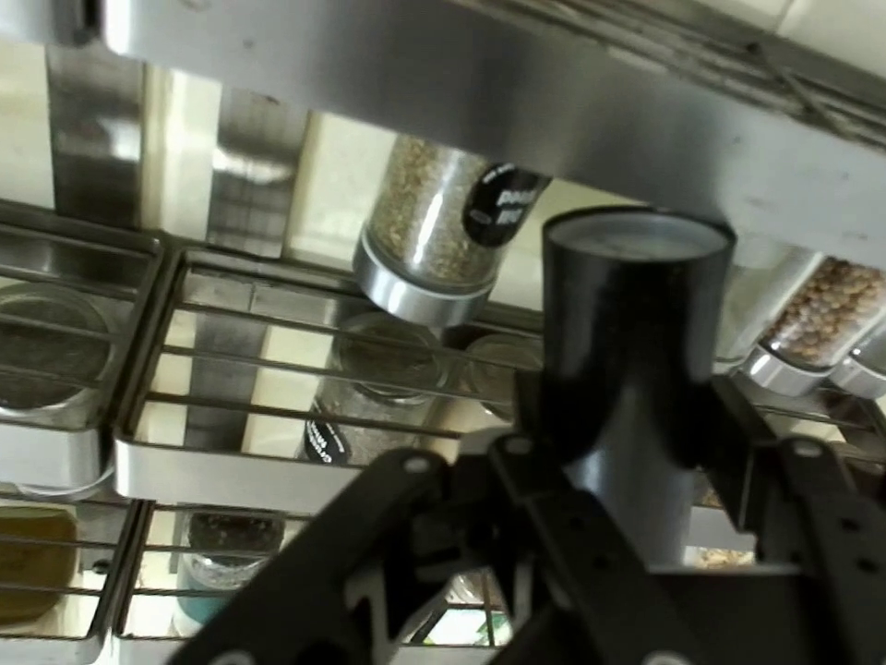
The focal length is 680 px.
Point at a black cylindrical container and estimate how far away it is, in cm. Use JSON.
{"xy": [637, 259], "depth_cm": 13.0}
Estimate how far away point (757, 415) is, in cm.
13.9
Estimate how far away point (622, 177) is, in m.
0.131
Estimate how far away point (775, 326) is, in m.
0.229
